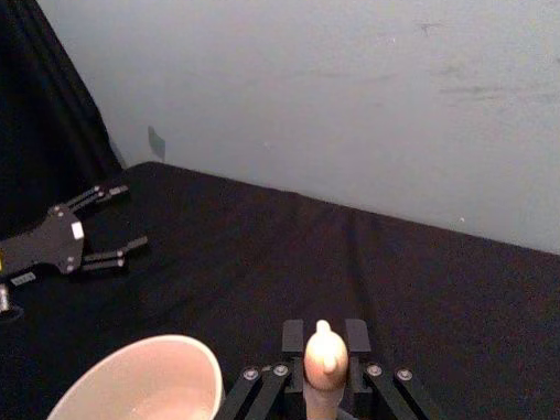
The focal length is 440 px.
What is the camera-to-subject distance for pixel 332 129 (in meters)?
0.52

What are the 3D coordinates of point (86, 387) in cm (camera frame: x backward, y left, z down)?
(-33.9, 14.6, 13.4)

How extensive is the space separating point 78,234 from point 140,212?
328mm

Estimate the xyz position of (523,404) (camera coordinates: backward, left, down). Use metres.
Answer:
(-0.296, -0.170, 0.136)

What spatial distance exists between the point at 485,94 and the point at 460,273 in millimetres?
169

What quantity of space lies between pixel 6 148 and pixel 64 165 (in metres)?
0.12

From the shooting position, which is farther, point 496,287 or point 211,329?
point 211,329

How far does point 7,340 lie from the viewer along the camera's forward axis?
21.13 inches

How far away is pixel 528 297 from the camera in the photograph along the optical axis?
14.38 inches

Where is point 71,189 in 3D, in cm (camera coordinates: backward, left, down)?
(-101.7, 47.7, -4.9)

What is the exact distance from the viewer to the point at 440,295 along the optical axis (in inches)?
15.58

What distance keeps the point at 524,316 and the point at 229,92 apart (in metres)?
0.46

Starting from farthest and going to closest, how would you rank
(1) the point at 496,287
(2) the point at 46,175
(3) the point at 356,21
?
(2) the point at 46,175 > (3) the point at 356,21 > (1) the point at 496,287

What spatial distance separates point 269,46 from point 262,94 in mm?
71

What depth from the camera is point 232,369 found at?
0.40 metres

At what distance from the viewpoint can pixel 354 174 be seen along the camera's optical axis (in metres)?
0.54

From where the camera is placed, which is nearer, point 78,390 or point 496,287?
point 78,390

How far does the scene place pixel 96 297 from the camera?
0.56 m

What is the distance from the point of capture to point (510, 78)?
0.34 meters

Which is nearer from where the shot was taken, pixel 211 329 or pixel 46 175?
pixel 211 329

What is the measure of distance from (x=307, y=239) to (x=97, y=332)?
0.848 feet

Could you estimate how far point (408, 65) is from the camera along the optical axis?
401 millimetres

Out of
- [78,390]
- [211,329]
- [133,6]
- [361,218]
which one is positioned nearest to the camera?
[78,390]
